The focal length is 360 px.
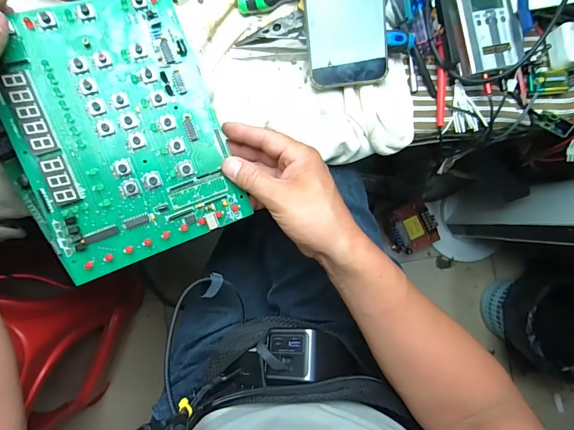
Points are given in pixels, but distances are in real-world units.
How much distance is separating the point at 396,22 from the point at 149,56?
25.8 cm

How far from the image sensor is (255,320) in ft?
1.460

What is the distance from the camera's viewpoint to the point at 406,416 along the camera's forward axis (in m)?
0.364

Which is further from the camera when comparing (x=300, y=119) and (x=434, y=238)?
(x=434, y=238)

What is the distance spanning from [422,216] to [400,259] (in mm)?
185

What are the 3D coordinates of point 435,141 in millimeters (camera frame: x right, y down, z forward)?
(174, -87, 418)

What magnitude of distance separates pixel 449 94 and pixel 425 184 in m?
0.526

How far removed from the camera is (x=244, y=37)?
0.377 m

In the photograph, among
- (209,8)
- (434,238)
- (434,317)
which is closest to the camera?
(434,317)

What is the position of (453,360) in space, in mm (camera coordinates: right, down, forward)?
(152, 133, 335)

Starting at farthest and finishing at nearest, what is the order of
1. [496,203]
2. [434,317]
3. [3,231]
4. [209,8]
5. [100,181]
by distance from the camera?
1. [496,203]
2. [3,231]
3. [209,8]
4. [434,317]
5. [100,181]

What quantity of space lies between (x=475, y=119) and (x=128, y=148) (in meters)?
0.363

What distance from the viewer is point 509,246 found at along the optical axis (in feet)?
3.329

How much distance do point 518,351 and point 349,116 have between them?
863mm

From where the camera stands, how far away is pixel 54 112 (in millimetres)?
280

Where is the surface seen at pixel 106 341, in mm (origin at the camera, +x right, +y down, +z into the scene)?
(-432, 302, 851)

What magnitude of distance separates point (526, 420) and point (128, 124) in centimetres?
41.9

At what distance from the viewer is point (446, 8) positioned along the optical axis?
1.195 feet

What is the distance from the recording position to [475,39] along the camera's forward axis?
36.5 centimetres

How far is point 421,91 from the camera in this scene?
400 mm

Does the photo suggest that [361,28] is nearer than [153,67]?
No

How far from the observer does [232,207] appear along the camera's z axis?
0.328 metres

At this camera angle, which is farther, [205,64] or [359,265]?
[205,64]
